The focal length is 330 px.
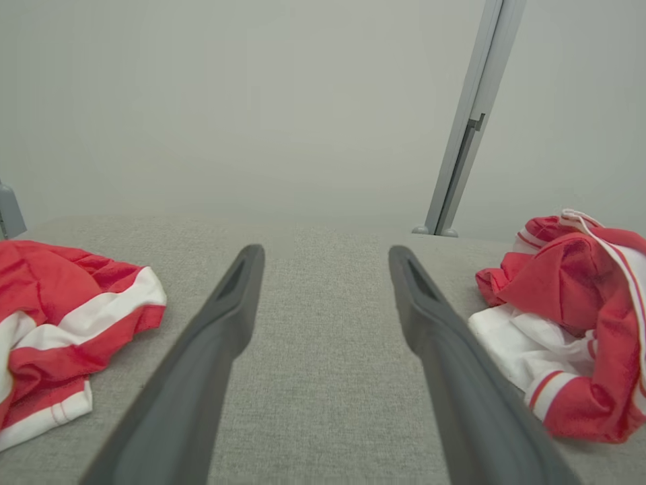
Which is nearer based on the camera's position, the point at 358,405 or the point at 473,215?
the point at 358,405

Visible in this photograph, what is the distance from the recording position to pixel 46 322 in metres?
0.23

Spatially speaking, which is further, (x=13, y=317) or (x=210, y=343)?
(x=13, y=317)

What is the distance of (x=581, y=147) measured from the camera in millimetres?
653

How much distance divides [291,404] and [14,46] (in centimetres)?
83.4

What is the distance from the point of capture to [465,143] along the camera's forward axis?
0.68 m

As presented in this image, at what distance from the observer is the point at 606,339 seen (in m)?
0.19

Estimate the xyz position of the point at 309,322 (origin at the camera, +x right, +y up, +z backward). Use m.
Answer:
(-0.011, -0.067, -0.273)

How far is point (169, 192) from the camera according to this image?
0.74 m

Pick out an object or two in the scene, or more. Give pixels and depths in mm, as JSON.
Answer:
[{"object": "table", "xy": [324, 404], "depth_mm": 213}, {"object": "grey metal post", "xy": [471, 127], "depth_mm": 657}]

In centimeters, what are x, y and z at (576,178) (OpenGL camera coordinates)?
(55.5, 13.9, -68.6)

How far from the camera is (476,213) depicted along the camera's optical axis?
0.74 meters

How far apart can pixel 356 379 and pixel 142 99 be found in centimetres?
67.3

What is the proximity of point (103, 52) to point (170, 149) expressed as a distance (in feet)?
0.67

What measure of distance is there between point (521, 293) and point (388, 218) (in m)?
0.51

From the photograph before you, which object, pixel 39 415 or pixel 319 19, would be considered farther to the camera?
pixel 319 19

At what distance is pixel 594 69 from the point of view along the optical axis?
581mm

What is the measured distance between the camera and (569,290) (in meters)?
0.23
